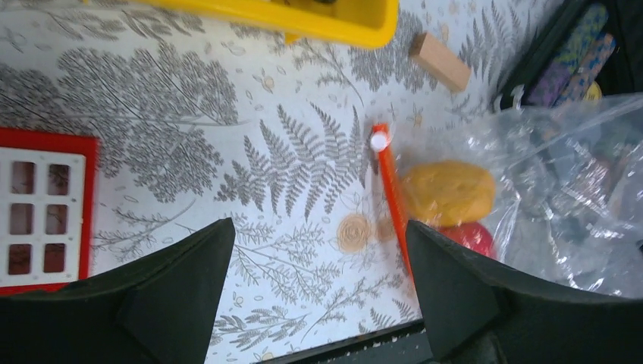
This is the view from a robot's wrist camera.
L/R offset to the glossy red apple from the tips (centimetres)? My estimate is 14.4 centimetres to the right.
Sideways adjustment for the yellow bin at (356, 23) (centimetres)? 2.5 centimetres to the right, approximately.
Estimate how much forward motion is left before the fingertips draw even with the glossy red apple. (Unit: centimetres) Around 8.5 centimetres forward.
